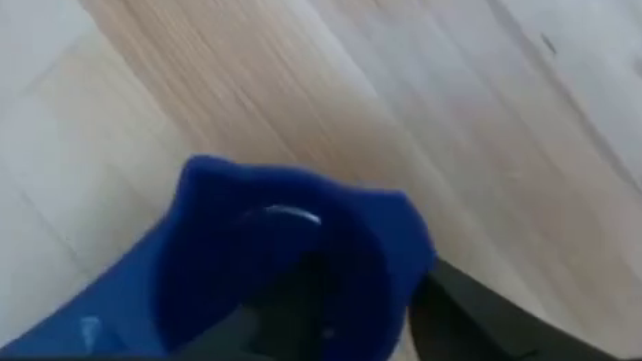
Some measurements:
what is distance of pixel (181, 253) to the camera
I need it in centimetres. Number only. 9.4
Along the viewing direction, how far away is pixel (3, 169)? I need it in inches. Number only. 4.4
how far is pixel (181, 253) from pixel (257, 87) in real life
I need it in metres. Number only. 0.041
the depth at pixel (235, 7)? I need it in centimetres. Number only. 10.2
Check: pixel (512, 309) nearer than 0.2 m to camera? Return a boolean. True
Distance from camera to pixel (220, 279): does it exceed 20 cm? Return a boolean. False
